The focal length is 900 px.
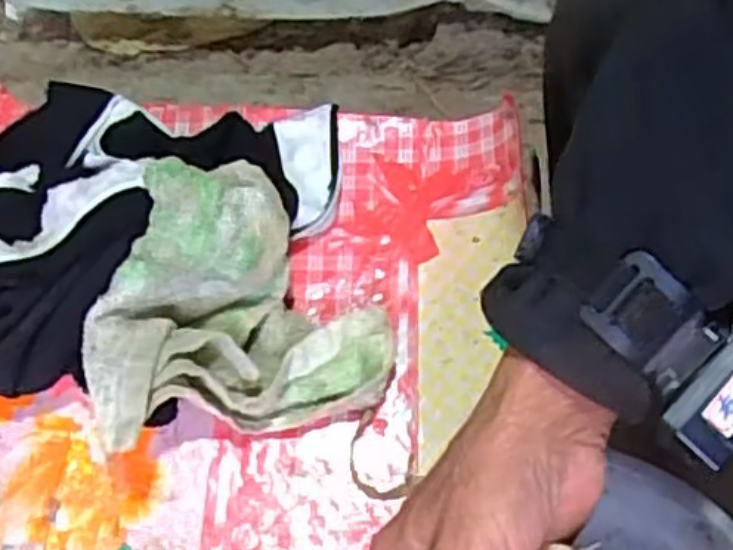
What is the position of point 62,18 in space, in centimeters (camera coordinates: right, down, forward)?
(-31.8, -26.9, 96.3)

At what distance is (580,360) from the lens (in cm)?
33.5

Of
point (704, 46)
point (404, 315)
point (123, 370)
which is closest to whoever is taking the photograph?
point (704, 46)

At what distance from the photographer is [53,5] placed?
953mm

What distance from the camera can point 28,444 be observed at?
0.455m

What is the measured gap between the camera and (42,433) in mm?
456

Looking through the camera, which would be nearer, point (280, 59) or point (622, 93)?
point (622, 93)

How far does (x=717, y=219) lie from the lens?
1.075 feet

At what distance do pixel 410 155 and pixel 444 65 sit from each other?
0.453m

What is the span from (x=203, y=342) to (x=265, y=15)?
2.001ft

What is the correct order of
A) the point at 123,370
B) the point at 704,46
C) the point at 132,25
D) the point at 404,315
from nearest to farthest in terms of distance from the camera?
the point at 704,46 < the point at 123,370 < the point at 404,315 < the point at 132,25

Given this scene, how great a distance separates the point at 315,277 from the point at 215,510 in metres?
0.135

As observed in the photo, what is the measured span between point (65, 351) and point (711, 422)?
0.300 metres

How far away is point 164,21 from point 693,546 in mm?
727

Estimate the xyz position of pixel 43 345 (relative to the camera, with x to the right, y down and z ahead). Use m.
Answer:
(-0.156, 0.034, 0.444)

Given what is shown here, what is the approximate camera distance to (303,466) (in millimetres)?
448

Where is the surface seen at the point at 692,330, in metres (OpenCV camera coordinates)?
(0.128, 0.022, 0.348)

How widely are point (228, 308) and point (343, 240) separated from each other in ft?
0.266

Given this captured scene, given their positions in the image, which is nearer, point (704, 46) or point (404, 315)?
point (704, 46)

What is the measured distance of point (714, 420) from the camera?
1.115 ft

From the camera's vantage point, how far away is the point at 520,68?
3.152 feet

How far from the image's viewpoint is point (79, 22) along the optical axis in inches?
37.88
